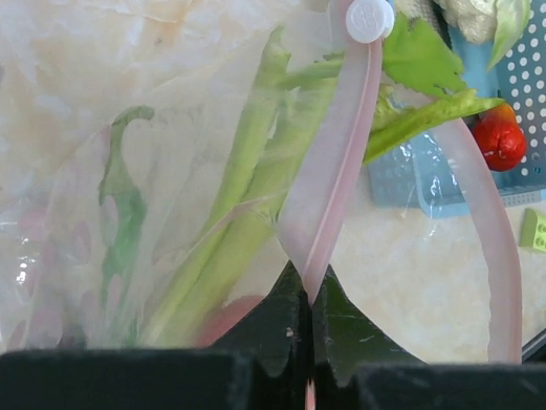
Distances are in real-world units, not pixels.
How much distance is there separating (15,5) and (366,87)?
0.325 meters

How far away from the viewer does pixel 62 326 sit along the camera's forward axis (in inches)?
13.17

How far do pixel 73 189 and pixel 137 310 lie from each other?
103 mm

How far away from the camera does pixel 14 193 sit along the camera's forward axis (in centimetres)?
34.4

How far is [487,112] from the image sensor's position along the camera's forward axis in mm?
468

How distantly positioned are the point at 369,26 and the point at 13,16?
31.2 centimetres

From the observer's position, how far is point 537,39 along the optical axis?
455mm

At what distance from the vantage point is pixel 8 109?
346 millimetres

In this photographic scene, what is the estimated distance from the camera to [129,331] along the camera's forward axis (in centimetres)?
32.4

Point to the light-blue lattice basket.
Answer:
(539,78)

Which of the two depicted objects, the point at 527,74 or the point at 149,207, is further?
the point at 527,74

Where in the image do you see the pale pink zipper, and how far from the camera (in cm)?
[335, 156], 12.5 cm

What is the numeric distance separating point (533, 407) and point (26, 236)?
0.373m

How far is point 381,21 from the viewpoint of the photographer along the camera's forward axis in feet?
0.479

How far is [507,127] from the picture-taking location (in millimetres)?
447

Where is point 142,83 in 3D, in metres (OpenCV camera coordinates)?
(-0.106, -0.099, 0.379)

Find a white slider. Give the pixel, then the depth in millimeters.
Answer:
(370,17), 149 millimeters

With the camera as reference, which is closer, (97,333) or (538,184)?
(97,333)

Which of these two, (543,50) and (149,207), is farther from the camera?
(543,50)

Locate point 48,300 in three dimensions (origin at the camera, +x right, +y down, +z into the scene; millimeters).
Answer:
(-162, 70, 340)

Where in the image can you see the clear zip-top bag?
[66,245]
